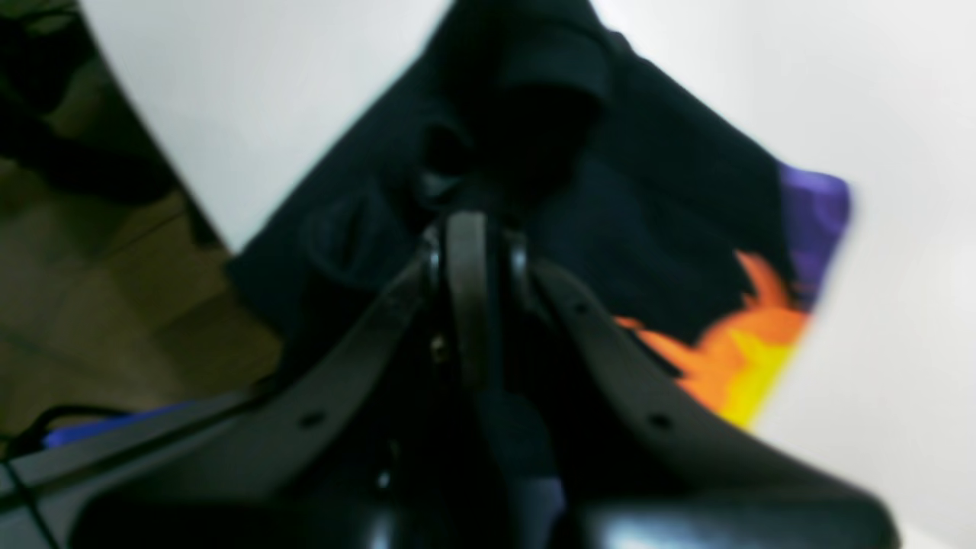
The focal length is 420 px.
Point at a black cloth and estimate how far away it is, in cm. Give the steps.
Pixel: (530, 117)
Endpoints: (292, 194), (769, 155)
Apparent size = √((769 - 292)² + (194 - 155)²) = 479 px
Physical size ≈ 19.3 cm
Depth = focal length × physical size / apparent size = 420 × 19.3 / 479 = 16.9 cm
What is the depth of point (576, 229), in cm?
17.0
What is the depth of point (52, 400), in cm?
85.1
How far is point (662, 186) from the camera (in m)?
0.174
